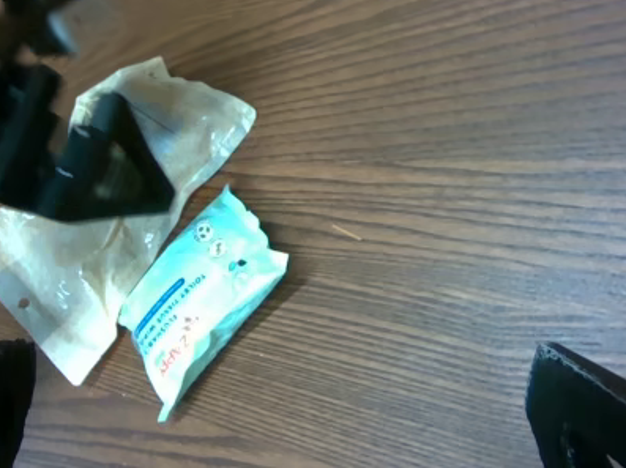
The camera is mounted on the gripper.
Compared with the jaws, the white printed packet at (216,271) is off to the left.
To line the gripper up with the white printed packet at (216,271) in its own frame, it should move 1 in left and 4 in down.
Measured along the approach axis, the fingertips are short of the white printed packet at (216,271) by 7 in.
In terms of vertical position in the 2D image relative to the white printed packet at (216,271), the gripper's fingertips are further down.
